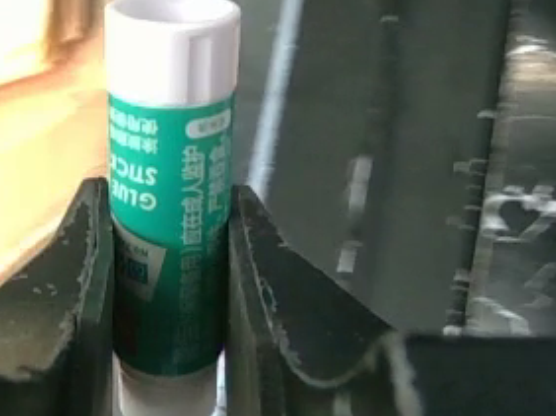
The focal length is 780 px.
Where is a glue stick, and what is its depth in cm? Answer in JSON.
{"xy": [170, 42], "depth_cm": 10.2}
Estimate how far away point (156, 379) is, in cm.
12.2
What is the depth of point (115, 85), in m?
0.109
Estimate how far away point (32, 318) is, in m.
0.084
